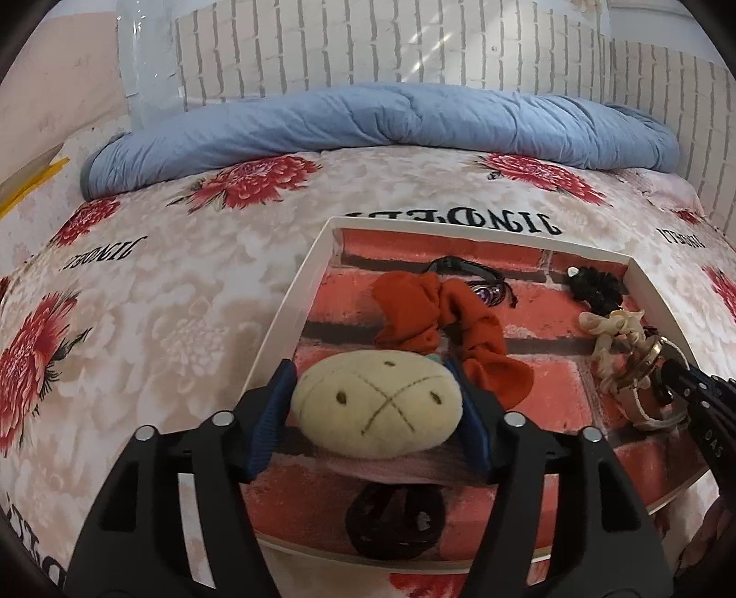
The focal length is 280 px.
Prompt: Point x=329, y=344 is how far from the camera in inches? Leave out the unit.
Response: 7.2

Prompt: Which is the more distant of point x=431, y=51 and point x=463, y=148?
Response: point x=431, y=51

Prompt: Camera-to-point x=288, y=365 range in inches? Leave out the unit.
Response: 4.3

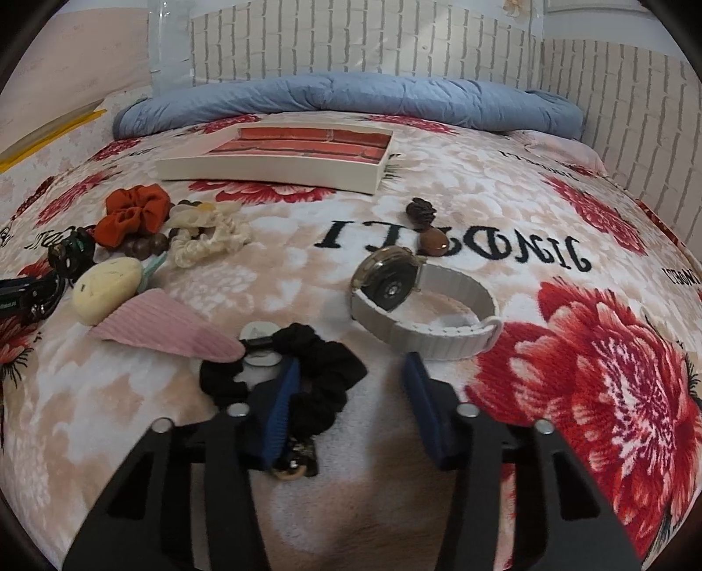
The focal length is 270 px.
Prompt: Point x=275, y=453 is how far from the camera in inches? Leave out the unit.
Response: 2.8

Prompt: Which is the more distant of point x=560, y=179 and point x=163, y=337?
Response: point x=560, y=179

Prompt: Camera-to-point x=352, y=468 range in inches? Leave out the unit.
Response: 3.4

